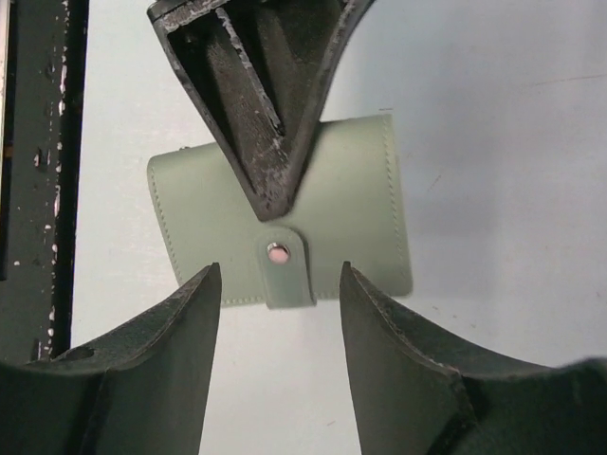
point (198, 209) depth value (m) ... 0.175
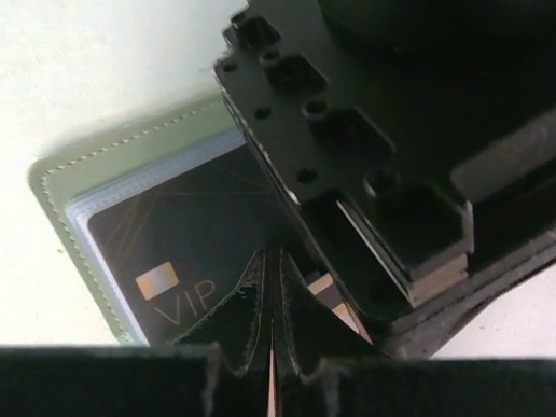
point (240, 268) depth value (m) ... 0.145
